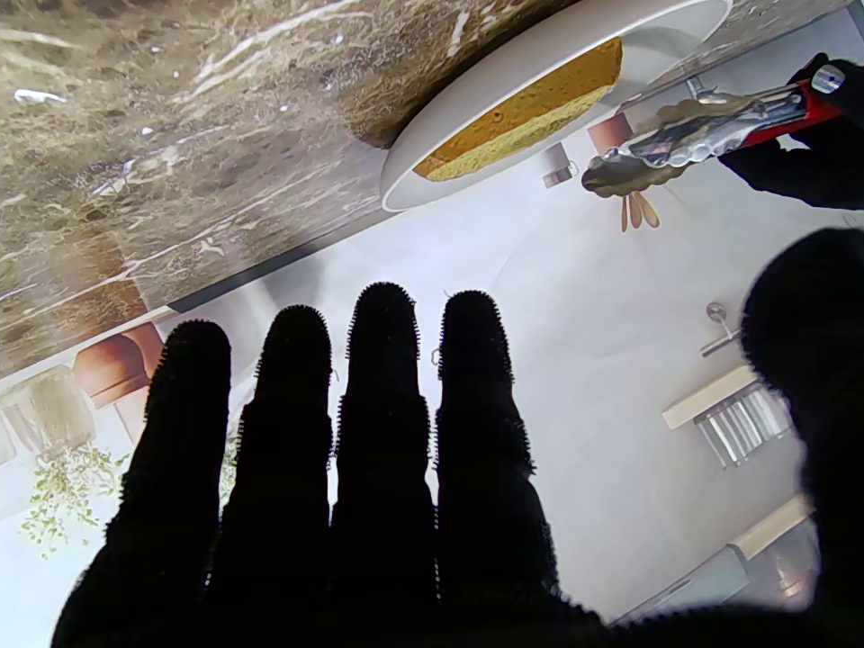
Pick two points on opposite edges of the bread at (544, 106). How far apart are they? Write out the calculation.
Actual size ~ 15.9 cm
Opposite edges: (426, 178), (621, 60)
Apparent size = sqrt((621 - 426)**2 + (178 - 60)**2) = 228 px
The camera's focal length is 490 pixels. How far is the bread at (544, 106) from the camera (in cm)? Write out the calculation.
Distance = focal length * actual size / apparent size = 490 * 15.9 / 228 = 34.2 cm
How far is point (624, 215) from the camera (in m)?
0.751
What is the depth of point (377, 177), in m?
0.432
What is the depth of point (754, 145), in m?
0.359
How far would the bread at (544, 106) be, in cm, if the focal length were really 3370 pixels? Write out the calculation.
Distance = focal length * actual size / apparent size = 3370 * 15.9 / 228 = 235.0 cm
